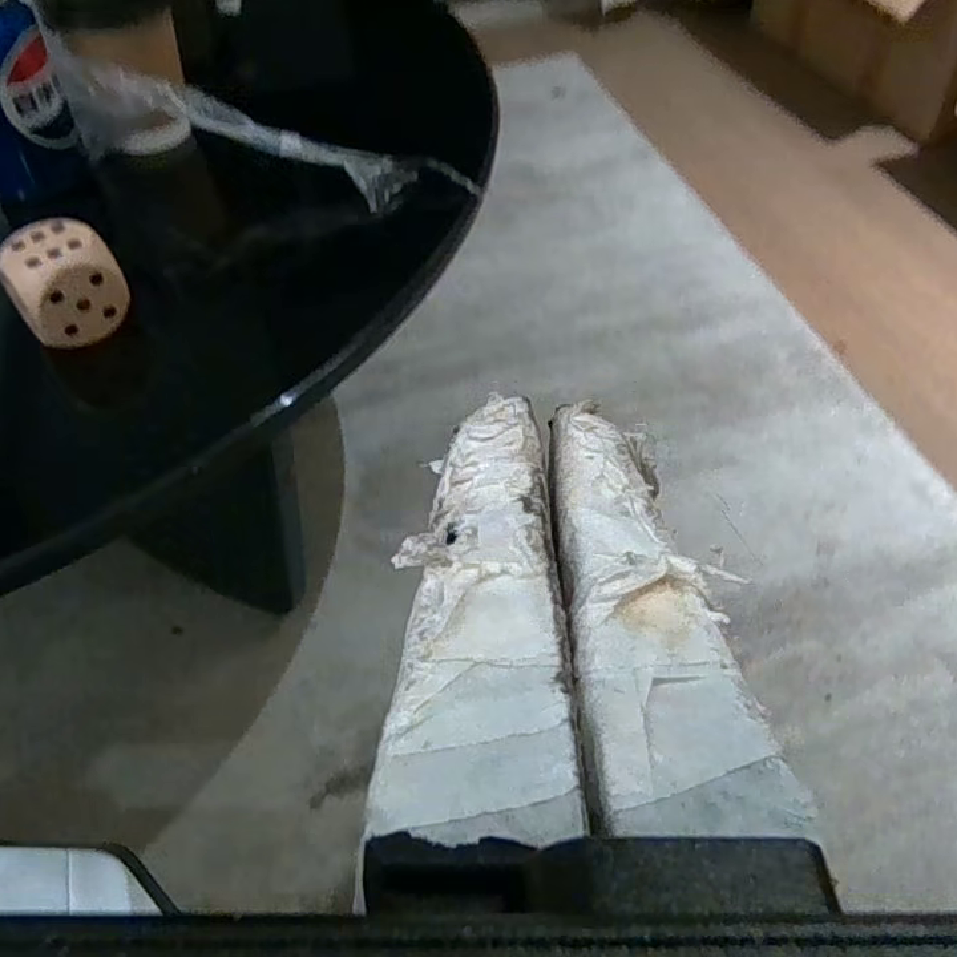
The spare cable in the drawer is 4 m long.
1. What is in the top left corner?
A blue Pepsi container
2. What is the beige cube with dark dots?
It is a large die.
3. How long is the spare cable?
The spare cable is 4 m long.
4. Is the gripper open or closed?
Closed, or nearly so
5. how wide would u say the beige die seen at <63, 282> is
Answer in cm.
5.5
